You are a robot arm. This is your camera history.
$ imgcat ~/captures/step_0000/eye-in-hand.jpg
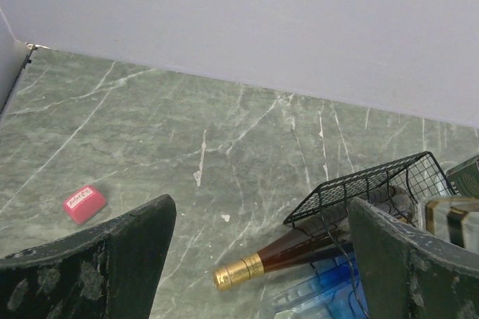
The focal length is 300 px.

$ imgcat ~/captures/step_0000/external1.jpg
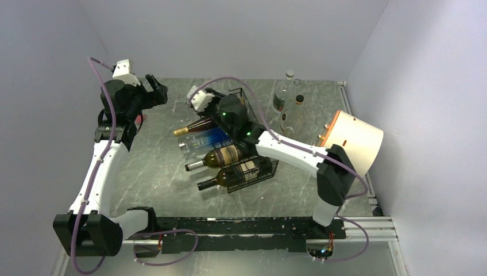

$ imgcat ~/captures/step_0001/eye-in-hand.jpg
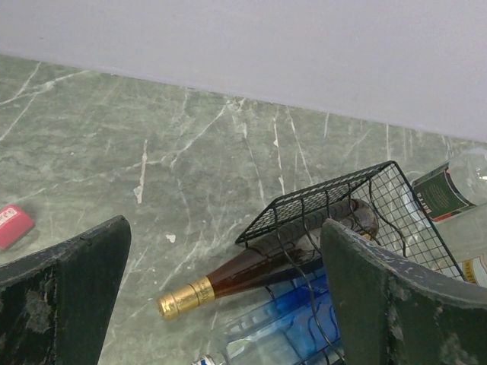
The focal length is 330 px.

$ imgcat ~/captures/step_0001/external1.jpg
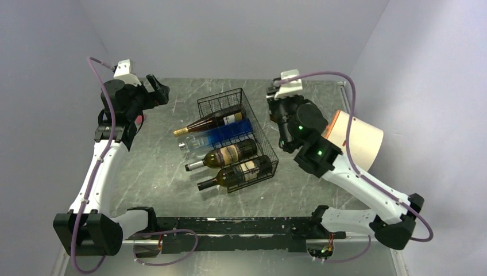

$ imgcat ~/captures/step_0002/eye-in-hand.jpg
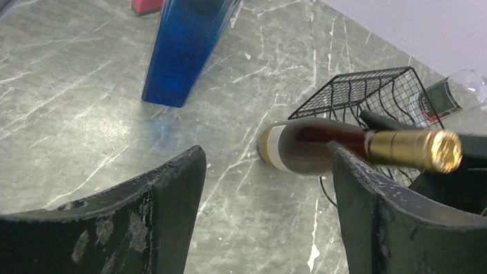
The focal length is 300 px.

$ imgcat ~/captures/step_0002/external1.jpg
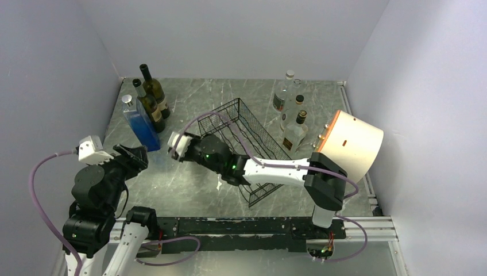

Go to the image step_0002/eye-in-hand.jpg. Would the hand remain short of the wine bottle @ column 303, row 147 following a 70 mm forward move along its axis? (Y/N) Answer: Y
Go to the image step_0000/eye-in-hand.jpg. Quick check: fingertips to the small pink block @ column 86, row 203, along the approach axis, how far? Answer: 109 mm
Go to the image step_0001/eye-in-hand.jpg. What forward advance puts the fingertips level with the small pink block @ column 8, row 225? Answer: 102 mm
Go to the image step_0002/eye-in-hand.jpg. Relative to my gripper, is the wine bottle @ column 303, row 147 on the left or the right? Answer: right
